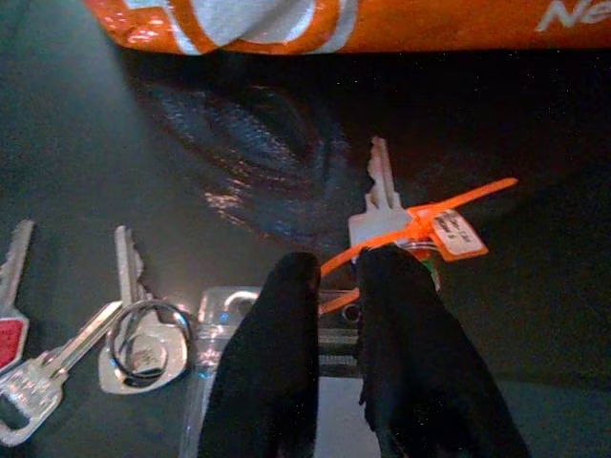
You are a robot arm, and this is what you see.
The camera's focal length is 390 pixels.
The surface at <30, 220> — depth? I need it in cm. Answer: Approximately 13.3cm.
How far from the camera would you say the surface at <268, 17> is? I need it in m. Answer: I'd say 0.125m.
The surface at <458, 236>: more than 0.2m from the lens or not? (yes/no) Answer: No
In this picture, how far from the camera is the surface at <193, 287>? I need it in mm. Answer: Approximately 124mm.
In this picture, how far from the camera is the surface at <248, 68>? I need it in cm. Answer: It's roughly 16.0cm from the lens.
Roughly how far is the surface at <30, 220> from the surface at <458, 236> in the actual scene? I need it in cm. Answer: About 14.4cm, straight-line.
